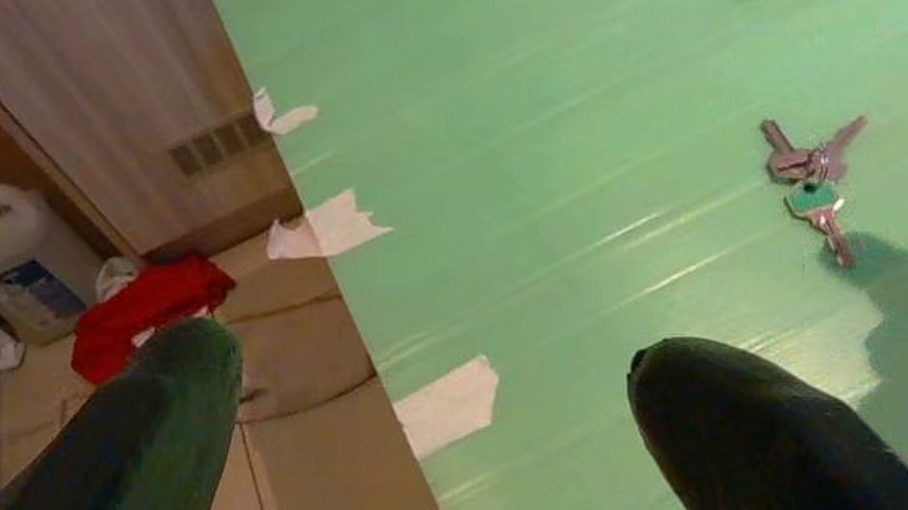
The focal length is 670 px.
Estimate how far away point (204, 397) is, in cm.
8.5
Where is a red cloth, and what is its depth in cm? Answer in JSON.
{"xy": [169, 293], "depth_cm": 100.0}
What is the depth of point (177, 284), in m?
1.004
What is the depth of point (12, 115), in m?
0.807
